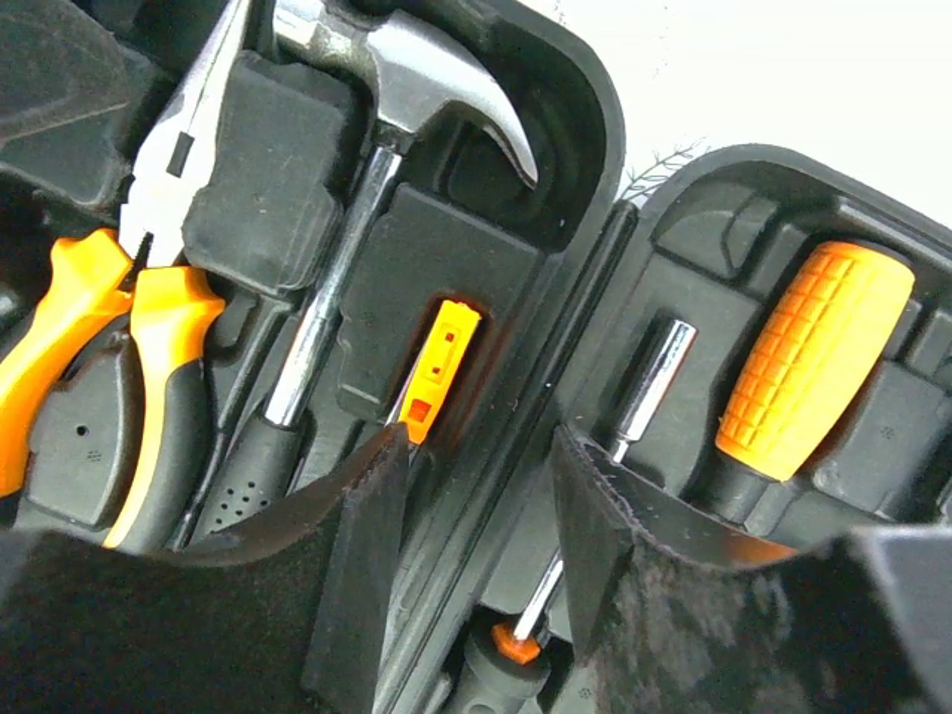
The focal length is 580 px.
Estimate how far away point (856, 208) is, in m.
0.14
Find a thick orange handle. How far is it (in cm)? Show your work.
Pixel: (827, 330)
Endpoints: (747, 464), (875, 251)
Span in pixels = sqrt((875 - 747)**2 + (464 - 251)**2) = 249 px
Actual span ~ 6.1 cm
Depth = focal length * actual span / span in pixels = 580 * 6.1 / 249 = 14.2 cm
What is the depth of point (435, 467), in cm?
15.0
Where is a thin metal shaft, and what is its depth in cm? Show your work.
Pixel: (313, 342)
Endpoints: (278, 425), (391, 150)
Span in pixels = sqrt((391 - 278)**2 + (425 - 150)**2) = 297 px
Actual span ~ 7.7 cm
Depth = focal length * actual span / span in pixels = 580 * 7.7 / 297 = 15.0 cm
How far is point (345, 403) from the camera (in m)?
0.15
